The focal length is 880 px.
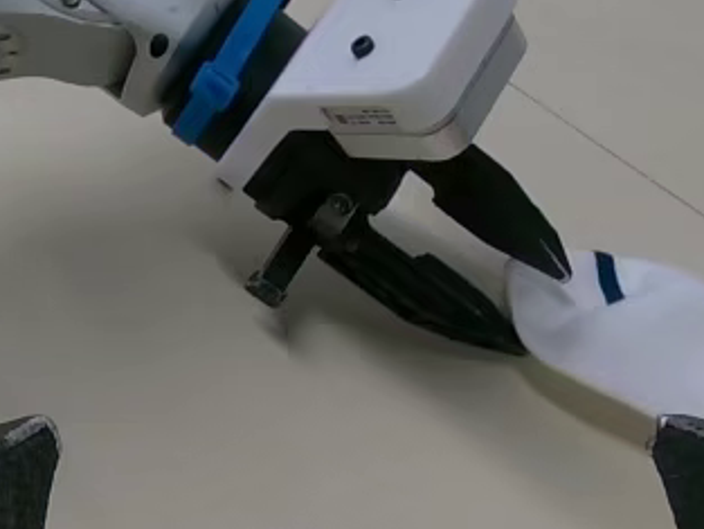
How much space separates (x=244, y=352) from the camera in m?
0.28

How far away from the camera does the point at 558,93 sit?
0.41 m

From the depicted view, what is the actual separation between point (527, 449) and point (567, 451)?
0.01 metres

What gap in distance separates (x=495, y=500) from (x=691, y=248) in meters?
0.14

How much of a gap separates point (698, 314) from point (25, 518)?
269 millimetres

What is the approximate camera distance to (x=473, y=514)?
0.25 m

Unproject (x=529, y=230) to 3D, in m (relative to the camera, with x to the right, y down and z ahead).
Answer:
(0.056, -0.010, 0.287)

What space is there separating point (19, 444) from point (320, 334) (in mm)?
204

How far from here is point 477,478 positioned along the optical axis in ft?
0.85

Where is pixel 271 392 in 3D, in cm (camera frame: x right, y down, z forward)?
(-2.6, 4.1, 27.4)

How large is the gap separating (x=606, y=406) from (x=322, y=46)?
0.463 ft

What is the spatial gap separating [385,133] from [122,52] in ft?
0.29

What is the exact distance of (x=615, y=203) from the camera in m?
0.35

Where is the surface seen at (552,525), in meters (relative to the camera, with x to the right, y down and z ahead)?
(0.057, 0.075, 0.250)

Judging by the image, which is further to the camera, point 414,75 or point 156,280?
point 156,280

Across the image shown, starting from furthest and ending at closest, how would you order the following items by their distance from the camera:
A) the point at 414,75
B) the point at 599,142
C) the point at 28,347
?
the point at 599,142 → the point at 28,347 → the point at 414,75

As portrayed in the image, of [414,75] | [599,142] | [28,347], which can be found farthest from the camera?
[599,142]

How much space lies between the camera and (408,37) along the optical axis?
220mm

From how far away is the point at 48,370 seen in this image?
10.71 inches

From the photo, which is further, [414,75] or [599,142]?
[599,142]

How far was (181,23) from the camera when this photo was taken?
0.25 metres

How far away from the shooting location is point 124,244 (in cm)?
31.3
